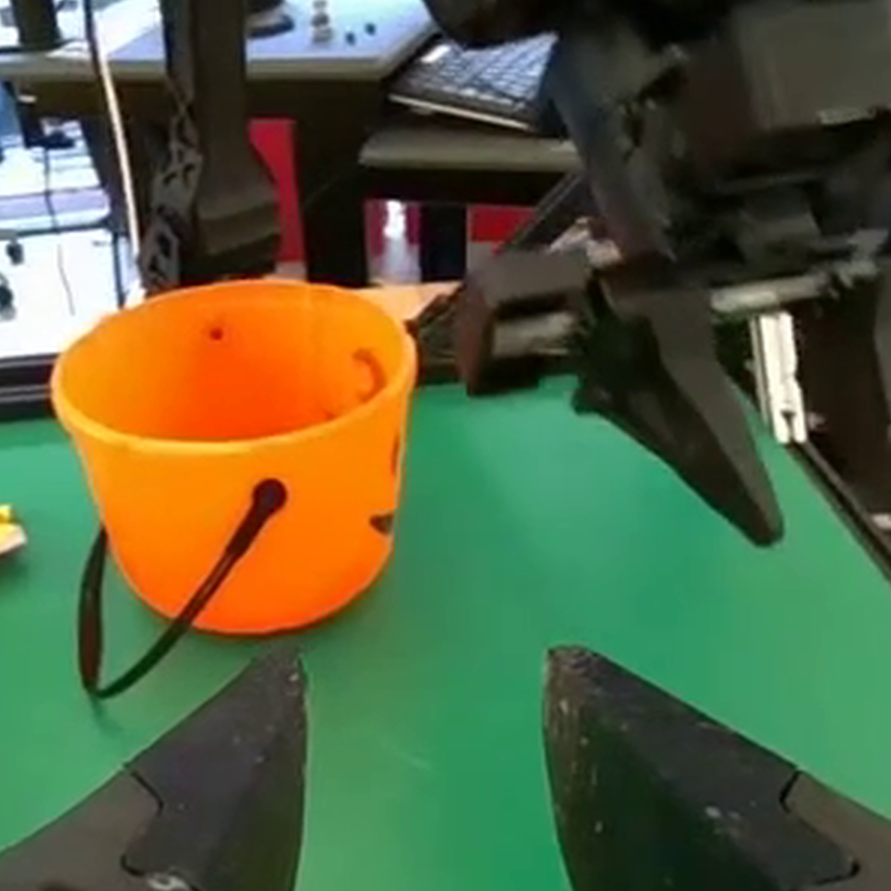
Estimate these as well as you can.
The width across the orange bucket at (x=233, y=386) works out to 0.150 meters.
